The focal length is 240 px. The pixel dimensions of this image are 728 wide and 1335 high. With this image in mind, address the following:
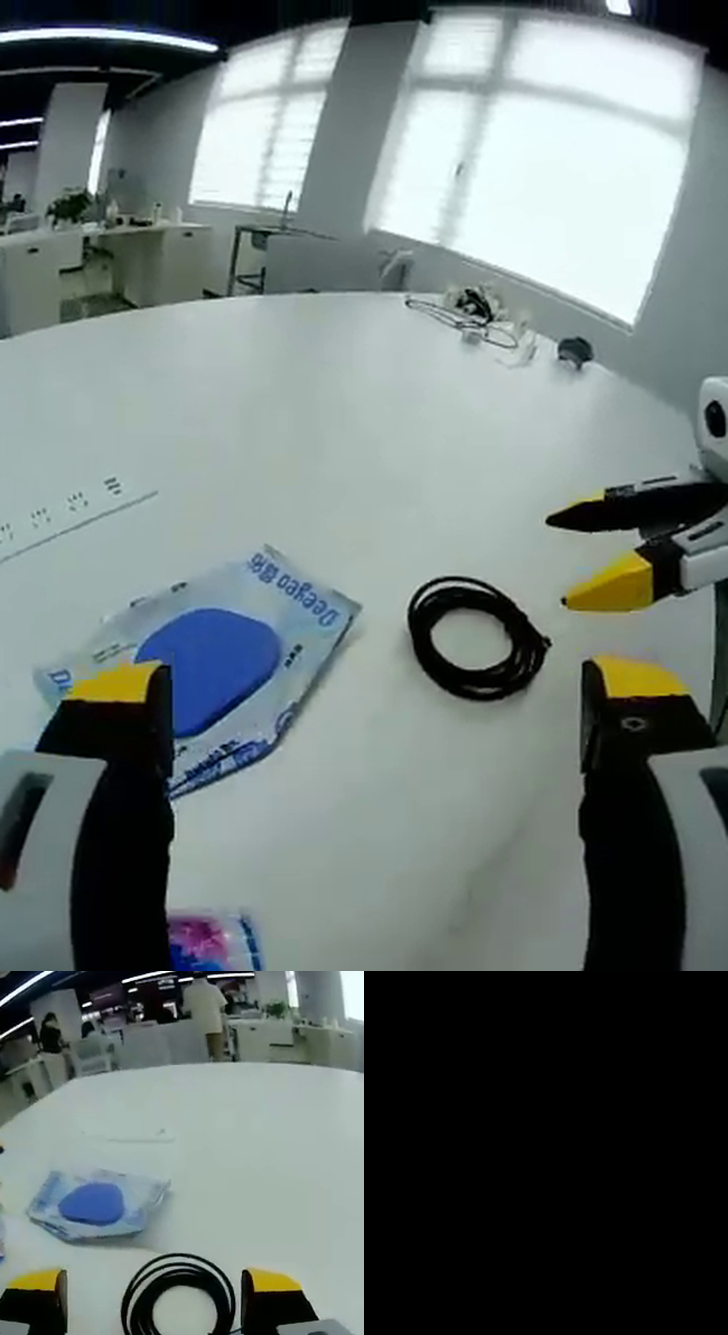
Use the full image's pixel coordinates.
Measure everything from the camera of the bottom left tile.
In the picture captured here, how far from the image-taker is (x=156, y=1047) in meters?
1.152

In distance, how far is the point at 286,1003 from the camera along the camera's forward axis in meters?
2.680

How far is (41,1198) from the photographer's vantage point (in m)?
0.328

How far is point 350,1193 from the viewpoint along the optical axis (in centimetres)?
28.2

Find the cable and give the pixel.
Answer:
(180, 1312)

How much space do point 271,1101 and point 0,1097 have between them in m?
5.430

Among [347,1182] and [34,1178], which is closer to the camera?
[347,1182]

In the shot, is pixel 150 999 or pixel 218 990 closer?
pixel 218 990

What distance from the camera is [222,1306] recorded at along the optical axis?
0.595ft

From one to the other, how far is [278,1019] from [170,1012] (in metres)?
1.517

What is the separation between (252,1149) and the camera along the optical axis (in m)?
0.399

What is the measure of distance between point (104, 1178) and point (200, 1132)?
0.208 meters

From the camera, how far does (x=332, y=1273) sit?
0.196 m

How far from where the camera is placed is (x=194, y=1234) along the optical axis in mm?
272

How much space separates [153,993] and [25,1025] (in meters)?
3.238

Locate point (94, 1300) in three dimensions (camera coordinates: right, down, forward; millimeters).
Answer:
(-89, 159, 205)

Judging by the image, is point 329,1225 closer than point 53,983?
Yes

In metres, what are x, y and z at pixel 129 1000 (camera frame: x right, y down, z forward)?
(-0.680, -2.246, 2.891)
